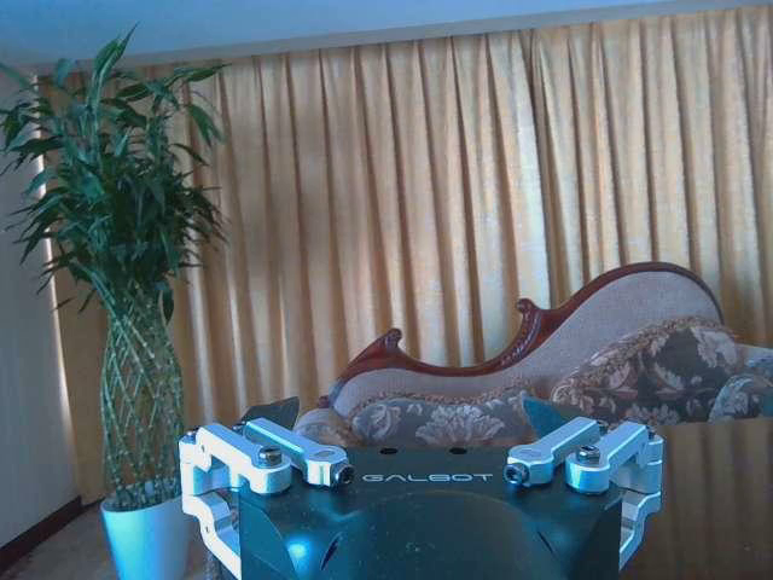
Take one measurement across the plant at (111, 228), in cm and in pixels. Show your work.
True size ≈ 162.4 cm
Edge pixels: (110, 43), (113, 488)
Size in pixels = √((113 - 110)² + (488 - 43)²) = 445 px
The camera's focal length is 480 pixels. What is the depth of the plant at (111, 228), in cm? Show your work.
Depth = focal length × true size / size in pixels = 480 × 162.4 / 445 = 175.2 cm
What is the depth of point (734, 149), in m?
2.505
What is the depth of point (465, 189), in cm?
250.3
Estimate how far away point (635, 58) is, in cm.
250.1
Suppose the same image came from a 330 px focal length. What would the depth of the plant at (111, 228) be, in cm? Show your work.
Depth = focal length × true size / size in pixels = 330 × 162.4 / 445 = 120.4 cm
